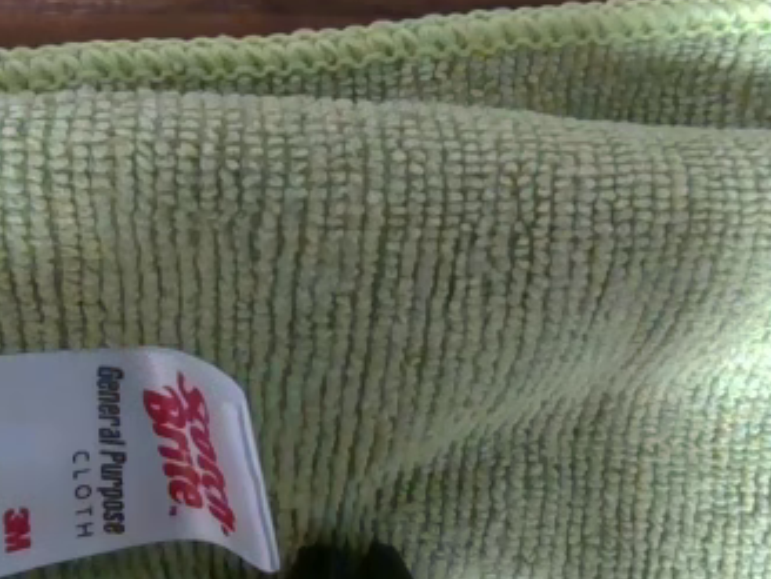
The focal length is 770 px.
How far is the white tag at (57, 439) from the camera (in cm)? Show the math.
Actual size ≈ 2.2 cm
Endpoints: (50, 354), (67, 558)
Size in the image = √((67 − 50)² + (558 − 354)²) = 205 px
Depth = focal length × actual size ÷ size in the image = 770 × 2.2 ÷ 205 = 8.3 cm
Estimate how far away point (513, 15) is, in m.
0.09
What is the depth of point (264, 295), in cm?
8.0
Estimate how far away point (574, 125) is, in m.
0.08
